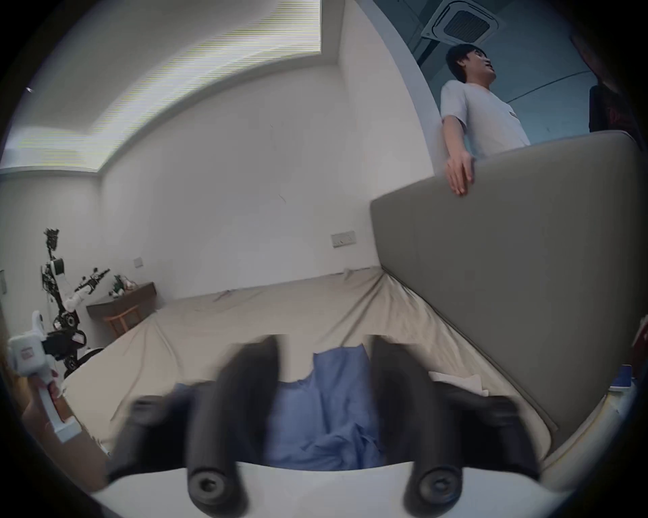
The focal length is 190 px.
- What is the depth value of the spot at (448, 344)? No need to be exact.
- Somewhere near 48 centimetres.
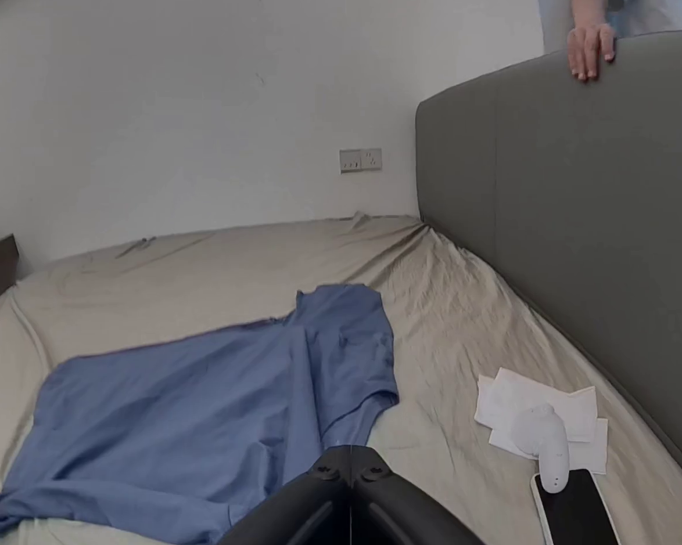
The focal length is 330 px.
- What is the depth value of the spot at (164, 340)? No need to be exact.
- Somewhere near 59 centimetres.
